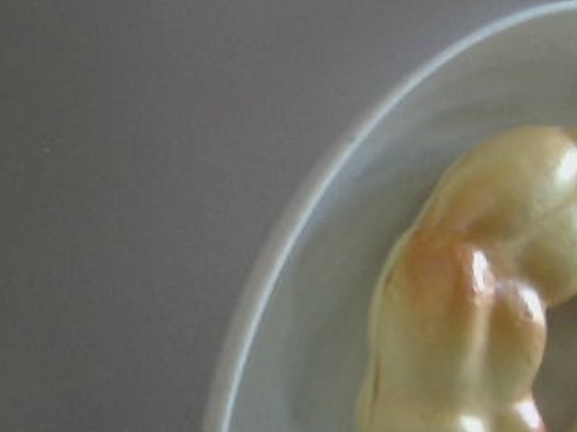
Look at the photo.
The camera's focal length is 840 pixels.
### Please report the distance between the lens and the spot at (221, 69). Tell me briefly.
The spot at (221, 69) is at a depth of 39.1 cm.

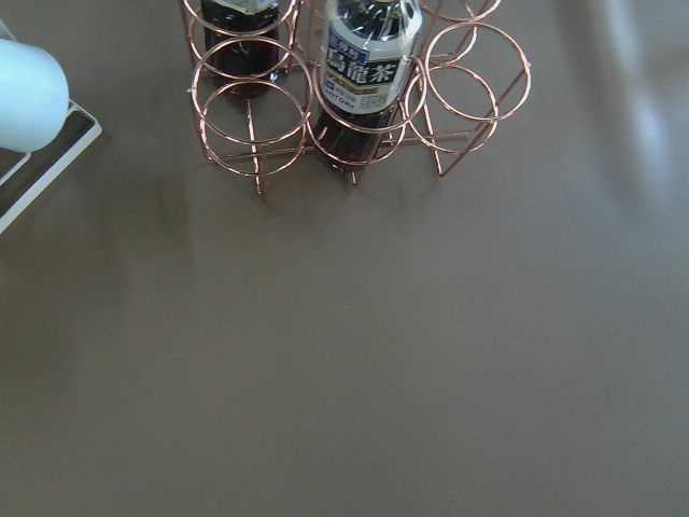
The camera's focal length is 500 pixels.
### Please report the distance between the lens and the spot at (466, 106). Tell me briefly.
The spot at (466, 106) is at a depth of 52.5 cm.

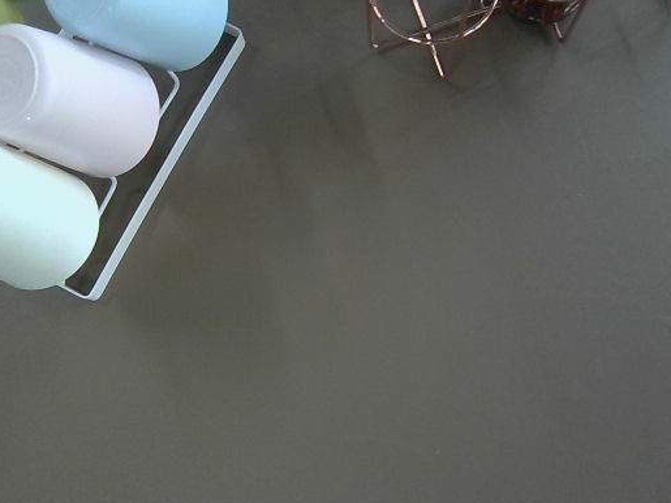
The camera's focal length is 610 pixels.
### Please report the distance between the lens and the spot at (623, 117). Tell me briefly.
The spot at (623, 117) is at a depth of 44.0 cm.

